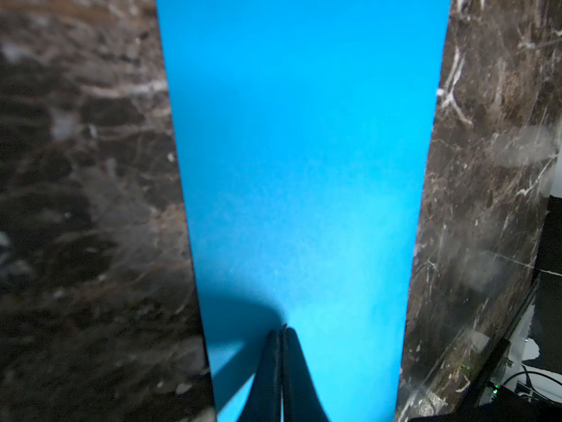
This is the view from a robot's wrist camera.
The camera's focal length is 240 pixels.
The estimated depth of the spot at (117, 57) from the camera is 53 mm.
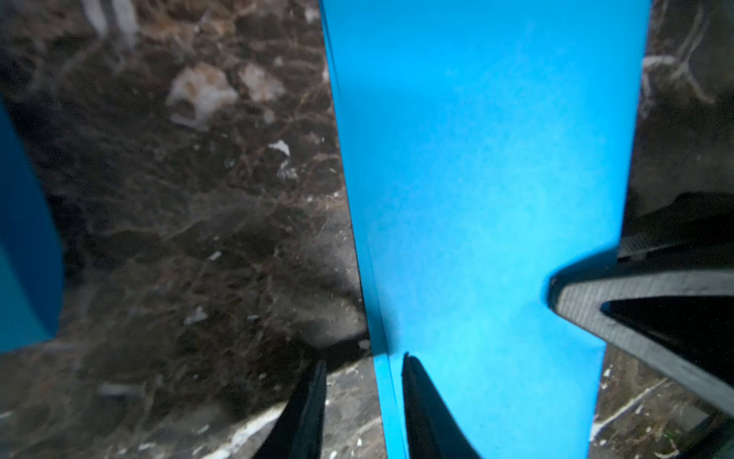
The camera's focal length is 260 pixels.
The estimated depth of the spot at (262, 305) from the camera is 84 mm.
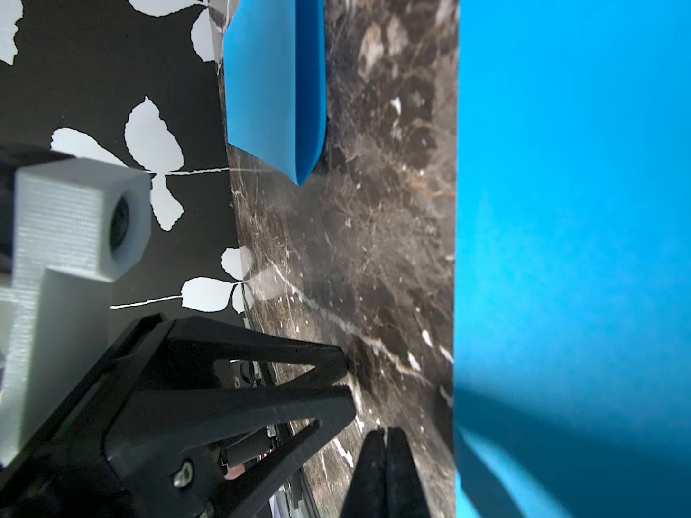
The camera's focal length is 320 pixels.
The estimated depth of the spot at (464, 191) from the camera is 71 mm.
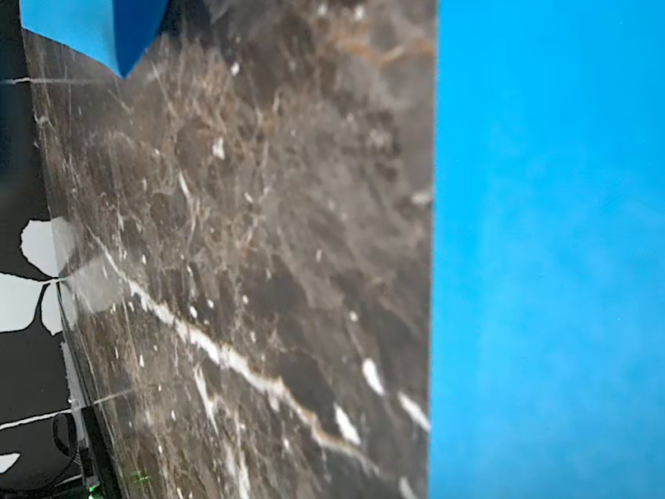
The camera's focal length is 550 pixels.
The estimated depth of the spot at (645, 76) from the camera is 41 mm.
